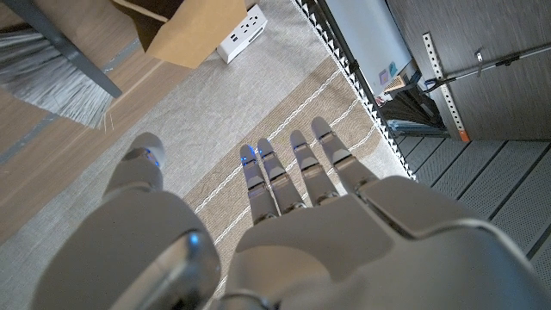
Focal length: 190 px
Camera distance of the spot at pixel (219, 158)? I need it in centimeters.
56.1
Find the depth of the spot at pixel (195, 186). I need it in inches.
22.0
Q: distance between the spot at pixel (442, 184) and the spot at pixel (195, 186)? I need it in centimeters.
177.7
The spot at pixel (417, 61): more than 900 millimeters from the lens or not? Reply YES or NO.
YES
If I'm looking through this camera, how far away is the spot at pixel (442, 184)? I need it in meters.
1.461
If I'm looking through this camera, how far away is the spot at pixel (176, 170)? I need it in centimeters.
54.2
